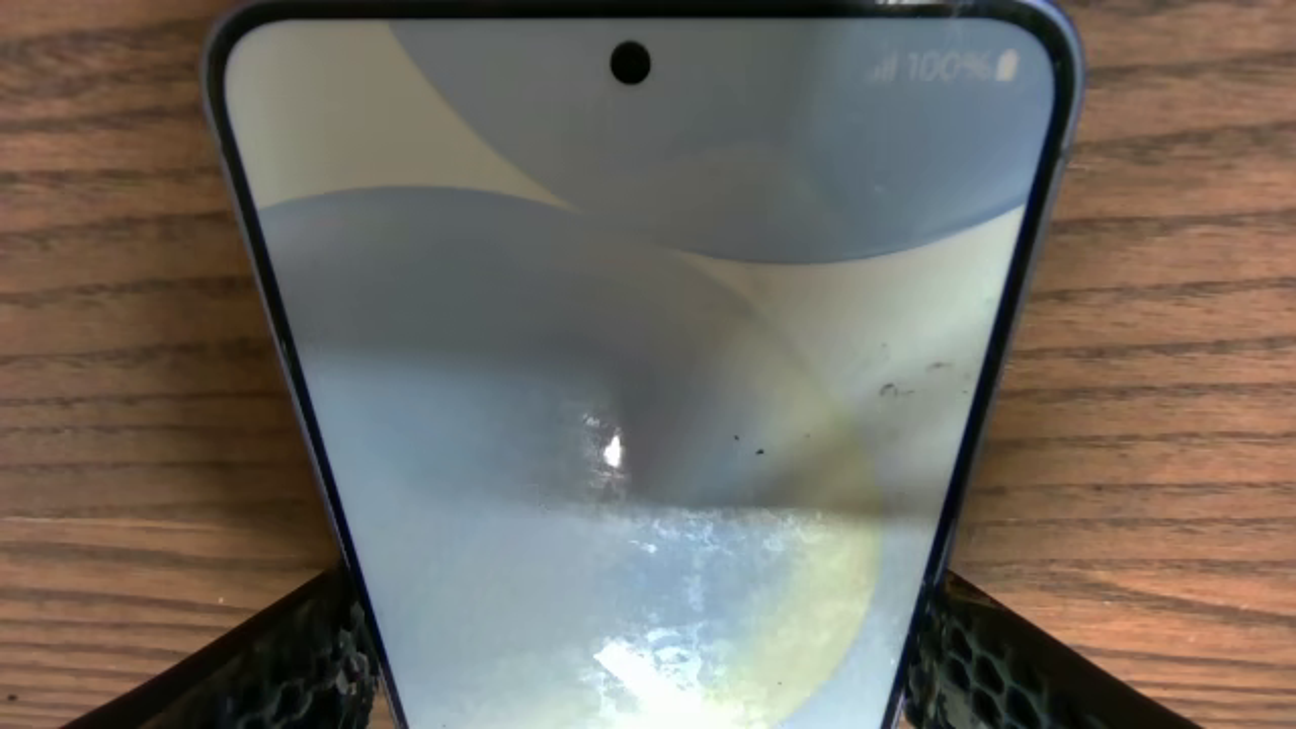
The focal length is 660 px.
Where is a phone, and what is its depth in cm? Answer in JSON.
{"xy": [644, 225], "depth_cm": 6.0}
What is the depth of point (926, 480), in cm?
7.3
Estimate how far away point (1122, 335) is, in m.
0.075
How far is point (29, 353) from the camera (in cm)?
7.8
